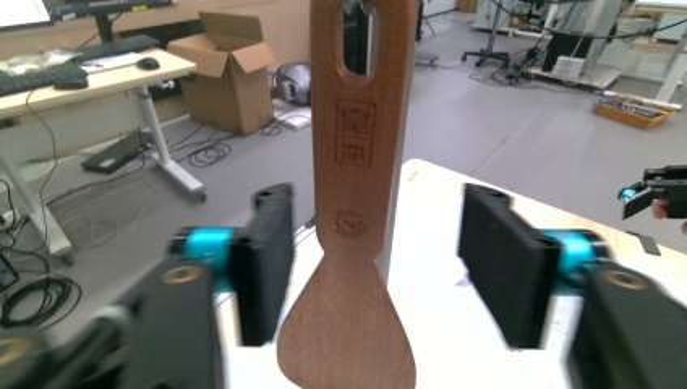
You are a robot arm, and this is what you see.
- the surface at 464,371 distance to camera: 0.40 metres.
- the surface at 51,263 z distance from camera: 1.38 metres.
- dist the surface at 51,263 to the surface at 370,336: 1.73 metres.
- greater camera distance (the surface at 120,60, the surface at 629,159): The surface at 629,159.
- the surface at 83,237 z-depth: 1.51 metres.
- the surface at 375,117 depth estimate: 0.09 metres.
